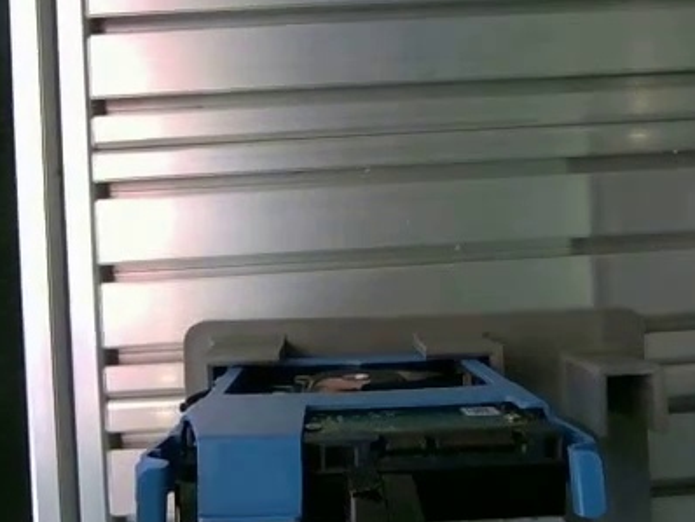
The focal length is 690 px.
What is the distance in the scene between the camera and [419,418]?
0.201 metres

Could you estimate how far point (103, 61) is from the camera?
326 millimetres

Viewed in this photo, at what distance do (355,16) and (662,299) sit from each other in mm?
203

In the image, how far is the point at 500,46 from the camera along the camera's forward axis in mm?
331

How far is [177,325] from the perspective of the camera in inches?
12.98

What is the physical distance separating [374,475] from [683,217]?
0.798ft

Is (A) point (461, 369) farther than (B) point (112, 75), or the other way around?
(B) point (112, 75)

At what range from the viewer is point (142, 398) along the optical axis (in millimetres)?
331

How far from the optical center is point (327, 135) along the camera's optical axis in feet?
1.084

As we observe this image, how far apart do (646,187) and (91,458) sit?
0.297 m

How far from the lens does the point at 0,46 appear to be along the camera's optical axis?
1.134 m

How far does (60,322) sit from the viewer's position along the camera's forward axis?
0.331m

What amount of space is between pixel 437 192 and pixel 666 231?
11.4 cm

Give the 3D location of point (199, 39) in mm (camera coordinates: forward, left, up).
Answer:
(327, 71, 107)

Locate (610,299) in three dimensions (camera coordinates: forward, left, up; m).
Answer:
(0.335, -0.127, -0.018)

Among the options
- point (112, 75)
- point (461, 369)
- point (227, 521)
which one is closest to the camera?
point (227, 521)

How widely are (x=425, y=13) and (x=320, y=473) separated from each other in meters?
0.236

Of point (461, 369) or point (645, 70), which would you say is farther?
point (645, 70)

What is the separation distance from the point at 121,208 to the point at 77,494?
0.139 m

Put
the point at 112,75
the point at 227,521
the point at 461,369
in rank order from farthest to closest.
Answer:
the point at 112,75 > the point at 461,369 > the point at 227,521

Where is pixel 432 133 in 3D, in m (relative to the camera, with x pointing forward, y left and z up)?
(0.331, -0.041, 0.062)

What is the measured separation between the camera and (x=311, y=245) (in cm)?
33.1

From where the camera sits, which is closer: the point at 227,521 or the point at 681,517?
the point at 227,521
